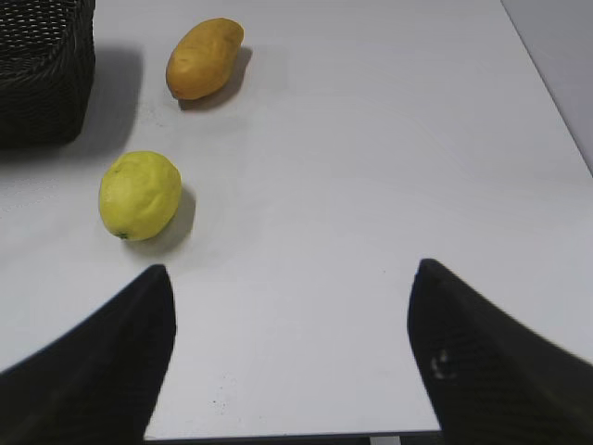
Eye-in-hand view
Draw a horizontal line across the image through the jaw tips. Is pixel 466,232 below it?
No.
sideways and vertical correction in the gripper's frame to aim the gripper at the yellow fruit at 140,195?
Left by 0.122 m, down by 0.074 m.
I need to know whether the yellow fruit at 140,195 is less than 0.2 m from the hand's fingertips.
No.
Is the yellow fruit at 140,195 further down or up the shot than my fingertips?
Up.
